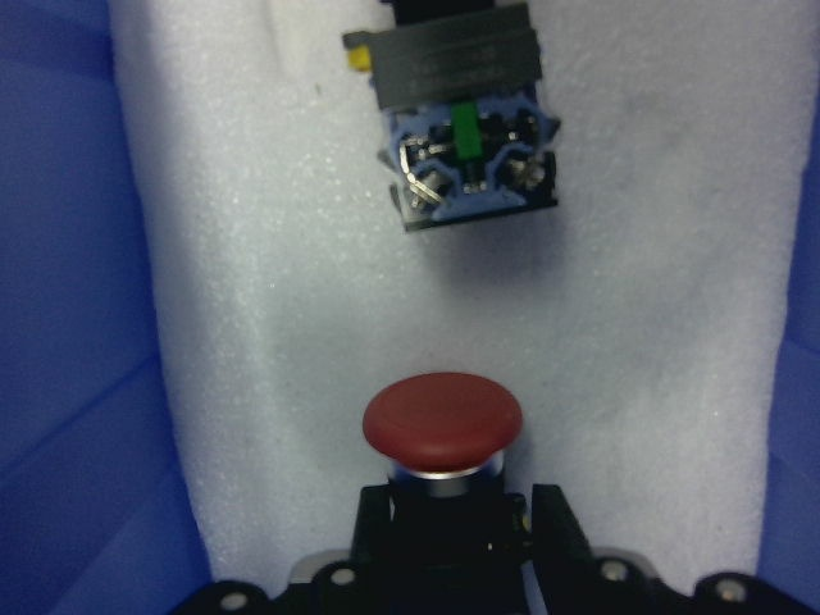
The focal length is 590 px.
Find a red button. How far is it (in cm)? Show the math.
Location: (433, 422)
Edges: (364, 422), (522, 422)
Span in pixels = 522 − 364 = 158 px
Real span ≈ 3.8 cm
Depth = focal length × real span / span in pixels = 590 × 3.8 / 158 = 14.2 cm
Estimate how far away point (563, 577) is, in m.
0.120
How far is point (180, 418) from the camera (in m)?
0.170
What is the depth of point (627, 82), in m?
0.145
